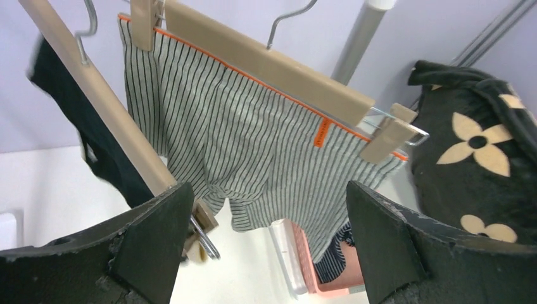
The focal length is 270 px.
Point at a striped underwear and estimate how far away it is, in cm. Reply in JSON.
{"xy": [243, 142], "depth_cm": 28.9}
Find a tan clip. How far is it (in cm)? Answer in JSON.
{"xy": [140, 14], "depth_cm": 22.9}
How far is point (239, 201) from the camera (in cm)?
37.2
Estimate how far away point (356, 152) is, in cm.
24.3
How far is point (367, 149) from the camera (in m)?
0.234
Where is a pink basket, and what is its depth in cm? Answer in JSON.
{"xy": [332, 289], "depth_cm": 53.1}
